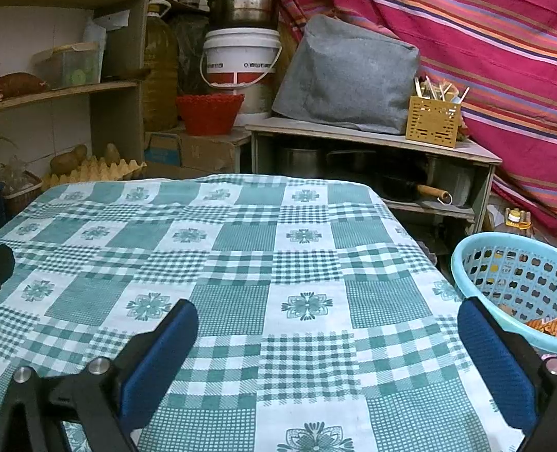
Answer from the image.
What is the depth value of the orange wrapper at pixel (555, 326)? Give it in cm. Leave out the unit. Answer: 30.2
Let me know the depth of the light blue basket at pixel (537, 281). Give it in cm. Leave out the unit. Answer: 36.8
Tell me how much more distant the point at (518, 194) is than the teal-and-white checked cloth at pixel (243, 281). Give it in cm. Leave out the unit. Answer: 73.7
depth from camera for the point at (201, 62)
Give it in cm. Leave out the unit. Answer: 111.6
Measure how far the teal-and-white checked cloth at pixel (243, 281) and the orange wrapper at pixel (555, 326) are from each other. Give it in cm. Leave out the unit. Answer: 43.0
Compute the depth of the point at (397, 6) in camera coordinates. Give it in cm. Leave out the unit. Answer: 94.3
